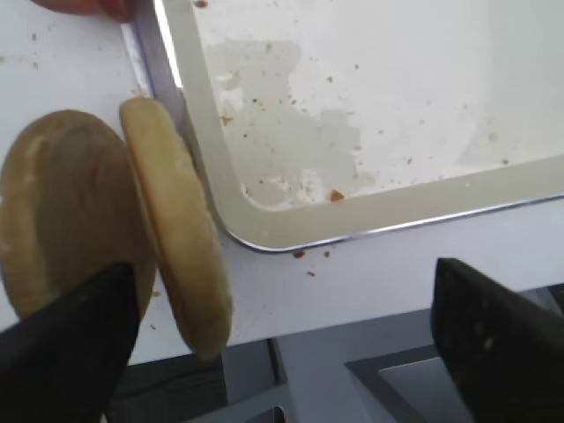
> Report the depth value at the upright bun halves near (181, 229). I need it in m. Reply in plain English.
About 0.112 m.
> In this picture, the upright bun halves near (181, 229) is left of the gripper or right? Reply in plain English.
The answer is left.
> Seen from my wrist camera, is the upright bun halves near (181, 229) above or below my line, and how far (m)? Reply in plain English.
Roughly 0.020 m up.
